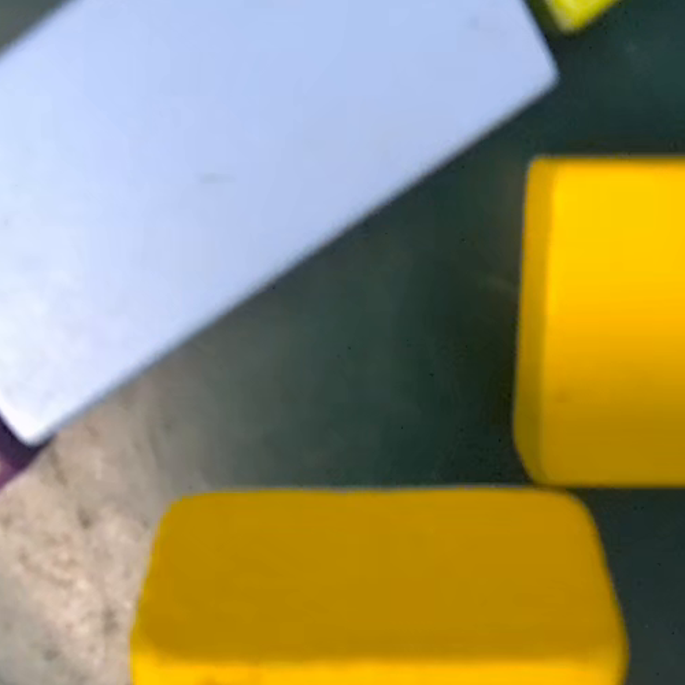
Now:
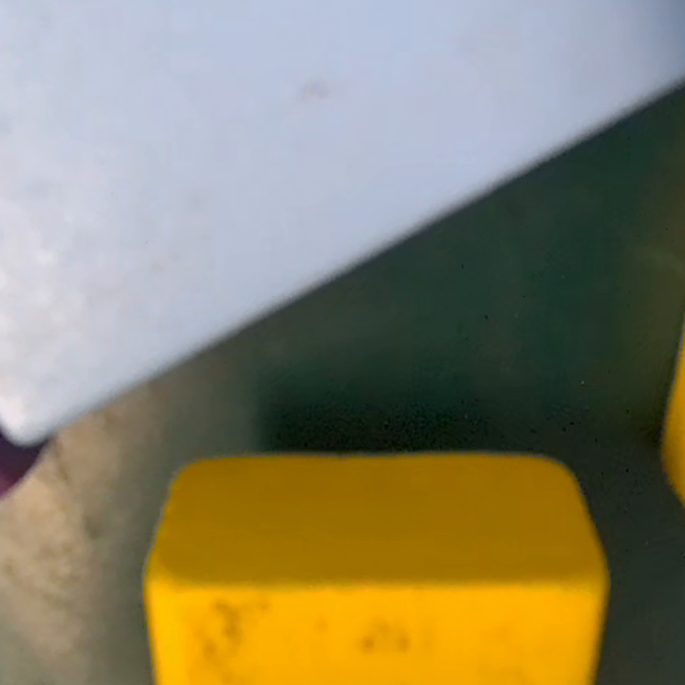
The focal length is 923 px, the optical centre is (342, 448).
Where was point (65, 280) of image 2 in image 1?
[50, 318]
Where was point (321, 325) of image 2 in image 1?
[247, 350]
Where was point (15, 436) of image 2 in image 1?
[23, 437]
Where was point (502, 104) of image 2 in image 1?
[339, 176]
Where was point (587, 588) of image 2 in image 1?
moved
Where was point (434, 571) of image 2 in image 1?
moved
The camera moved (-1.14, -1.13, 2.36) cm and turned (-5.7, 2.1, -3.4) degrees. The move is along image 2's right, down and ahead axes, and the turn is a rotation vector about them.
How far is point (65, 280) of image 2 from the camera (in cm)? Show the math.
In image 1: (50, 318)
Lens distortion: small, but non-square pixels can throw off triangulation
Depth by eye ≈ 6.1 cm
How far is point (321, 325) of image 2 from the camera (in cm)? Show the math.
In image 1: (247, 350)
Lens distortion: small, but non-square pixels can throw off triangulation
Depth by eye ≈ 7.6 cm
